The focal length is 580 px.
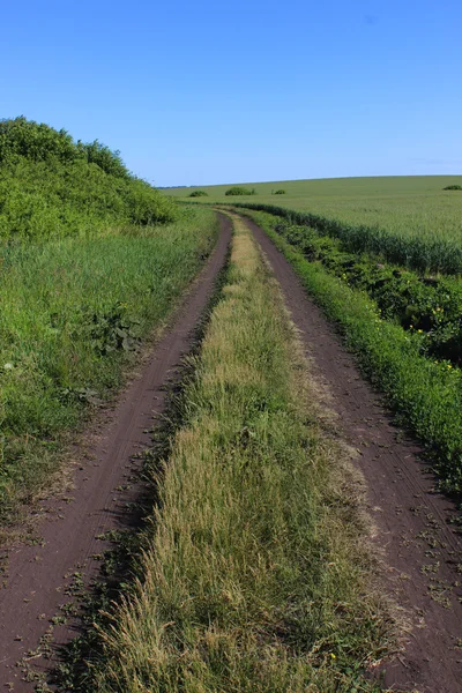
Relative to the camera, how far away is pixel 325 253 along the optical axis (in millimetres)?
21781

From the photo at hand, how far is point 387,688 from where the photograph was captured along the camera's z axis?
312 centimetres

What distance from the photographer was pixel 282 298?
14312 mm

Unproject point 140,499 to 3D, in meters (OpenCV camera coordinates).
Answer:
(-0.81, 1.37, 5.20)

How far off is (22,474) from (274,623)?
118 inches

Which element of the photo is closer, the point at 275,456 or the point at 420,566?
the point at 420,566

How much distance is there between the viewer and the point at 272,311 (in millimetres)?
12172

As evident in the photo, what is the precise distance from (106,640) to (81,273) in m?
9.98

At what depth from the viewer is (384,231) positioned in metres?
20.3

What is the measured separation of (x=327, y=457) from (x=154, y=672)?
2943 mm

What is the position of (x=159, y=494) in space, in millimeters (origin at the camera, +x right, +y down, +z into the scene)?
(-569, 1188, 4633)

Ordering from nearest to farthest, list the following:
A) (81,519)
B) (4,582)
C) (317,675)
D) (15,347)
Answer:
(317,675), (4,582), (81,519), (15,347)

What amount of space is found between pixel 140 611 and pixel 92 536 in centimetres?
150

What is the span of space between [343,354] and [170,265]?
28.9 feet

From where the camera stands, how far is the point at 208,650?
10.8ft

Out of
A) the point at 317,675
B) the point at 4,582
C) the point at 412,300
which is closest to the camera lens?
the point at 317,675

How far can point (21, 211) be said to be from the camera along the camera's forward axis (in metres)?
16.4

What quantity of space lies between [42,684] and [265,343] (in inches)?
253

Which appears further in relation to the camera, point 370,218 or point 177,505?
point 370,218

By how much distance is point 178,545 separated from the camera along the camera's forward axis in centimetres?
404

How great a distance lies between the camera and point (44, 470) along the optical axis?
222 inches

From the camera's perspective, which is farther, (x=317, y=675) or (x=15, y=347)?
(x=15, y=347)

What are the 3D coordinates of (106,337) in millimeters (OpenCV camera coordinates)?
(-2047, -143, 9539)
